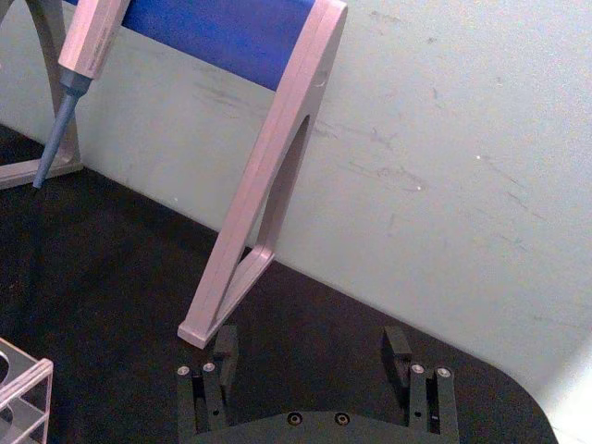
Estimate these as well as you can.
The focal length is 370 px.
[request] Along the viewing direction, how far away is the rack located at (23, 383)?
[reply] 15.6cm
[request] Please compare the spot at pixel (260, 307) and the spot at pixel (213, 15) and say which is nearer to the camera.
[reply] the spot at pixel (213, 15)
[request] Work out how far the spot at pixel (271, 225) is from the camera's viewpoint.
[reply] 39.9cm
